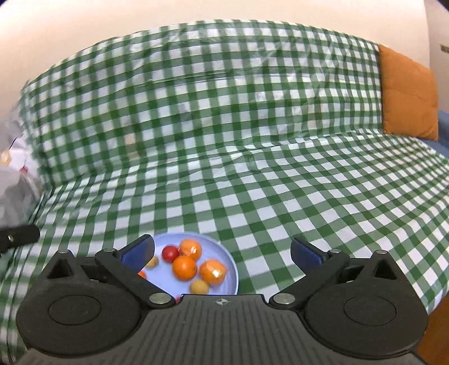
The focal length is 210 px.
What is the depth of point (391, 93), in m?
0.632
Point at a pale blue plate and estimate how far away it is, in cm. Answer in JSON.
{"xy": [225, 259], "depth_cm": 31.0}
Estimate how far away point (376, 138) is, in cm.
64.5
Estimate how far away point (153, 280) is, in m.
0.301
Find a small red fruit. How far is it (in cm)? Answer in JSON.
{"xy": [170, 253], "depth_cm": 32.3}
